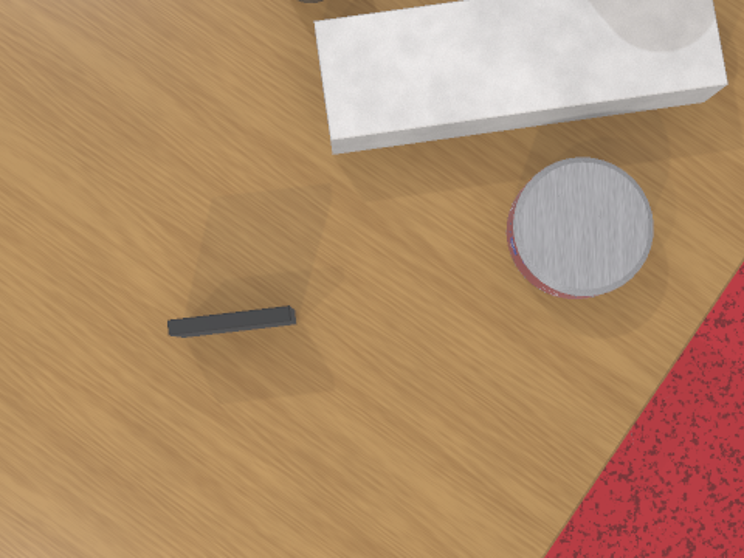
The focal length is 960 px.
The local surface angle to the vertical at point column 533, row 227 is 90°.
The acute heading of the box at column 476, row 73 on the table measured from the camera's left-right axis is 8°.
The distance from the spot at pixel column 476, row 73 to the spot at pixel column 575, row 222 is 4.2 inches.
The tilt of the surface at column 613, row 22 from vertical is 90°.
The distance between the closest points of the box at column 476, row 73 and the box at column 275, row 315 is 4.0 inches.
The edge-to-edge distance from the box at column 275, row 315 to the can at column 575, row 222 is 5.5 inches.
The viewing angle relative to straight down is 5°.
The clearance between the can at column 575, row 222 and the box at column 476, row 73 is 1.1 inches.
